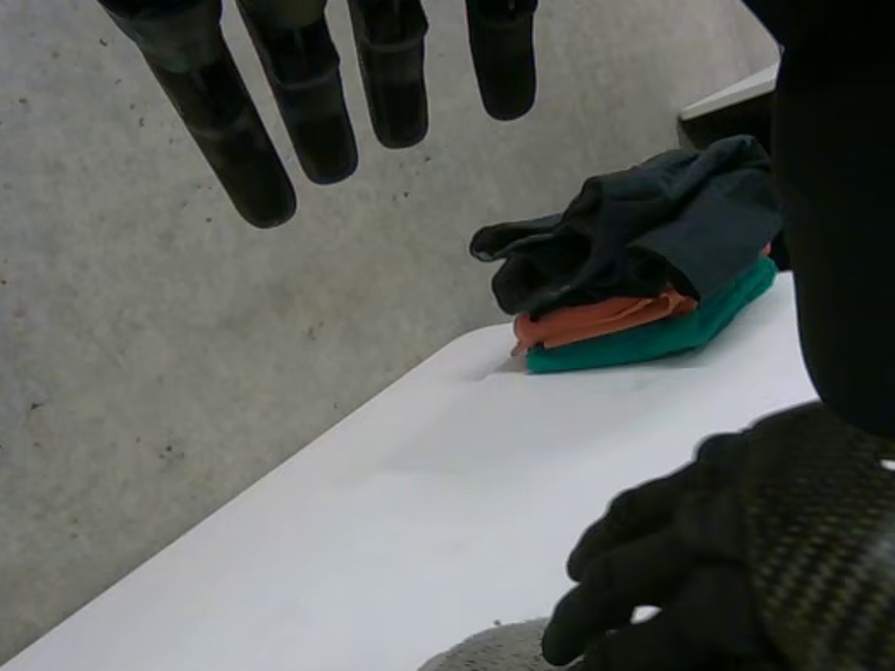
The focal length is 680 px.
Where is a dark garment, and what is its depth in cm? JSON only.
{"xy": [689, 219], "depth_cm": 54.0}
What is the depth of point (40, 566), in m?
0.549
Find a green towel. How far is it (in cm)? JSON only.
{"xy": [670, 336], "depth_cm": 57.4}
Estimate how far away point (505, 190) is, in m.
1.088
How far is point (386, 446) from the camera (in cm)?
64.9
